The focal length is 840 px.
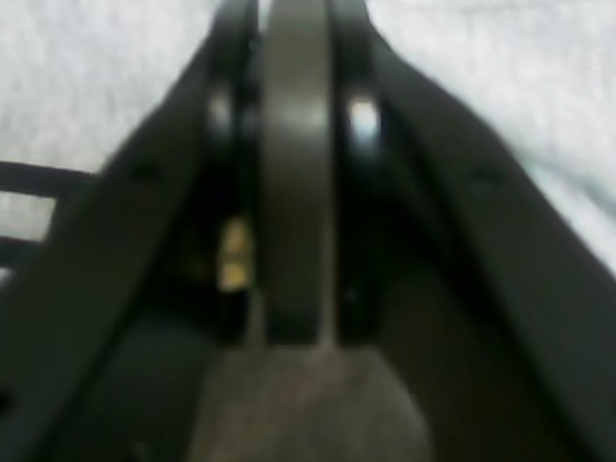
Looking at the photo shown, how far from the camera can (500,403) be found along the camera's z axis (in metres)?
0.071

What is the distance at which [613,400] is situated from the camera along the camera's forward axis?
60 millimetres

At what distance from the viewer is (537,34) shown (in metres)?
0.154

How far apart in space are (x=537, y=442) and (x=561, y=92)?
0.101 meters

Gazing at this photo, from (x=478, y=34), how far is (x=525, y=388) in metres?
0.103

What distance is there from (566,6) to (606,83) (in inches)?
0.64

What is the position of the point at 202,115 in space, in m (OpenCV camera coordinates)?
(-0.012, -0.013, 0.091)

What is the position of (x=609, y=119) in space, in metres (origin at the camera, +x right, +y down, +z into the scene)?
(0.055, -0.021, 0.151)

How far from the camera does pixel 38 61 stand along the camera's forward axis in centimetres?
16.7

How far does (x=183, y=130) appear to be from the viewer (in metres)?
0.090

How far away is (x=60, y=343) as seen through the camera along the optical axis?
0.066 meters

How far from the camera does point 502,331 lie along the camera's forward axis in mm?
68

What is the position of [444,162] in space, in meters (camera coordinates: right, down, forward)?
(0.014, -0.007, 0.085)

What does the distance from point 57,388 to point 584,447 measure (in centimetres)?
3.6

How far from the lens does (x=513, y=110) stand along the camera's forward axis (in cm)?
15.1

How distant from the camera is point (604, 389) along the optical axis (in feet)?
0.200
